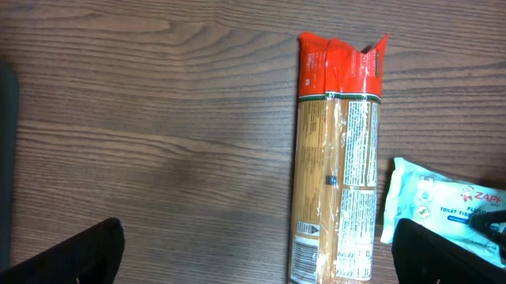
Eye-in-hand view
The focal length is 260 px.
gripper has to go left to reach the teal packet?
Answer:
nope
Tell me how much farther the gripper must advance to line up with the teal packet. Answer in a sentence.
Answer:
The approach depth from the fingertips to the teal packet is about 13cm.
